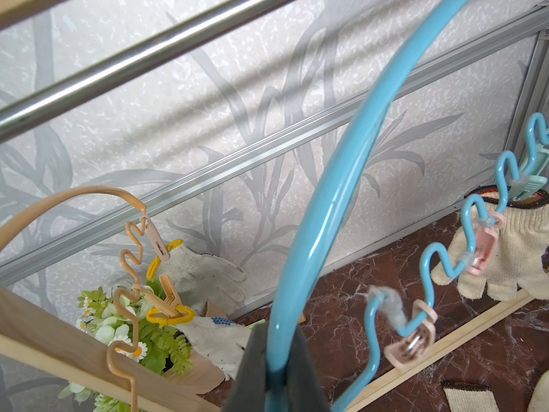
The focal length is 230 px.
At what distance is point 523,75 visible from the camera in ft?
1.619

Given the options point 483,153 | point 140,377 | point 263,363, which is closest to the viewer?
point 263,363

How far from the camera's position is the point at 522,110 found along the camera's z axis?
0.524m

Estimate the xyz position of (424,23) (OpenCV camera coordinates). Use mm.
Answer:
(48, -55, 73)

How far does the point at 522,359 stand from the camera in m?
0.389

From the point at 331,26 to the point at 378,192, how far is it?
0.362m

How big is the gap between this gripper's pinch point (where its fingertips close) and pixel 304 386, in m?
0.033

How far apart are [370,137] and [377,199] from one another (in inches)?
22.74

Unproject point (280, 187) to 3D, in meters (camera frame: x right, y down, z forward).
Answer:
(0.013, -0.037, 0.497)

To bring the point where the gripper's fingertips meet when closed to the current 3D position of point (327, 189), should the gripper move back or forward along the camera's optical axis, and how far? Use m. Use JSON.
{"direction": "back", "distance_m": 0.035}

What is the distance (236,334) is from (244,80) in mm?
356

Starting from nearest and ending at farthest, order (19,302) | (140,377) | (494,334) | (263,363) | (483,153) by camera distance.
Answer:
(263,363), (19,302), (140,377), (494,334), (483,153)

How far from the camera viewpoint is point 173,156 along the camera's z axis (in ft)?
1.328

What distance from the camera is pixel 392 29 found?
0.384m

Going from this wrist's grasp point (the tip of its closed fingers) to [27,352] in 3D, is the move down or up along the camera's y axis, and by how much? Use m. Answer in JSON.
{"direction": "down", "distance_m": 0.026}

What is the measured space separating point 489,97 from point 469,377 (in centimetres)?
53.7

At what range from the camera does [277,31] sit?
347 millimetres

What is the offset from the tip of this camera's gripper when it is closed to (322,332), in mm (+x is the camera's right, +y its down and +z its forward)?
(109, 221, 435)

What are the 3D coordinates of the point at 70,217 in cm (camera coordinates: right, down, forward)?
(-35.8, 1.8, 41.2)

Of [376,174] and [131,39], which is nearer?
[131,39]

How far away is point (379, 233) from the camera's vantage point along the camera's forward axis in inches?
25.79

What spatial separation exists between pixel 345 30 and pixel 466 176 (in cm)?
52.3

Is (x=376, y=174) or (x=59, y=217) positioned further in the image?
(x=376, y=174)

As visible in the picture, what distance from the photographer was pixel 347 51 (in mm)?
385

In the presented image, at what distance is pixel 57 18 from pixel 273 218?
0.436 metres

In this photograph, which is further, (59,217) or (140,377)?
(59,217)

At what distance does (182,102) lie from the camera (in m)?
0.365
